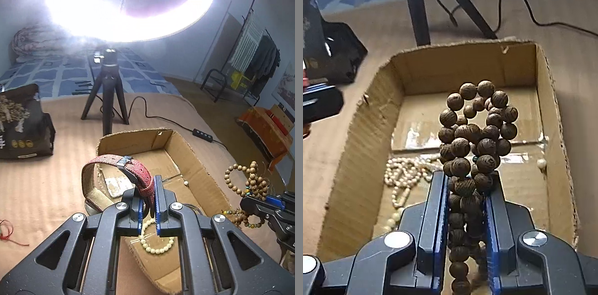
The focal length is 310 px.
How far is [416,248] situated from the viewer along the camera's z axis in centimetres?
8.3

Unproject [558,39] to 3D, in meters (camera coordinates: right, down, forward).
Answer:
(0.139, -0.136, 0.358)

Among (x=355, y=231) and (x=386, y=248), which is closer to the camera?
(x=386, y=248)

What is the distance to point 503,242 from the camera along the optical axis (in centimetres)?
8.2

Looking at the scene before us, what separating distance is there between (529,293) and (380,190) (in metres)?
0.236

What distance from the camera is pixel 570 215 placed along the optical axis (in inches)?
7.20

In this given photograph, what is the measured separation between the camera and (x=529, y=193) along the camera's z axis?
0.258 m

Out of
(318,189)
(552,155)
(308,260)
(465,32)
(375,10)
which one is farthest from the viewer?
(375,10)

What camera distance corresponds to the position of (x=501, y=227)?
89 mm

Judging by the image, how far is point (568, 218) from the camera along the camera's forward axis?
185mm

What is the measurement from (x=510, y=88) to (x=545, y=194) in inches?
5.10

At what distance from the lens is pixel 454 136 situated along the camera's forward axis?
0.116 m

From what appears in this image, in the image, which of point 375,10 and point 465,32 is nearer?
point 465,32

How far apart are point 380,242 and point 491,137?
0.184 ft

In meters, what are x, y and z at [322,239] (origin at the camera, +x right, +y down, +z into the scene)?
(-0.096, 0.072, 0.212)

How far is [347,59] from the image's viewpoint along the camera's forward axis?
0.396m

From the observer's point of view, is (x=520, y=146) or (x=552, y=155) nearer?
(x=552, y=155)

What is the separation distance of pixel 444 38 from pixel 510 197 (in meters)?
0.259

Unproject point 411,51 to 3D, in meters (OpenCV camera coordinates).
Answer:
(-0.042, -0.100, 0.307)

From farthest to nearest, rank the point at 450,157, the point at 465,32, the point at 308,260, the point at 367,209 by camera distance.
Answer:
the point at 465,32 > the point at 367,209 > the point at 450,157 > the point at 308,260

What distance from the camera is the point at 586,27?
1.176ft

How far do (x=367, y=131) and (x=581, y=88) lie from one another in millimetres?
228

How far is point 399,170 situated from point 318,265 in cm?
22.8
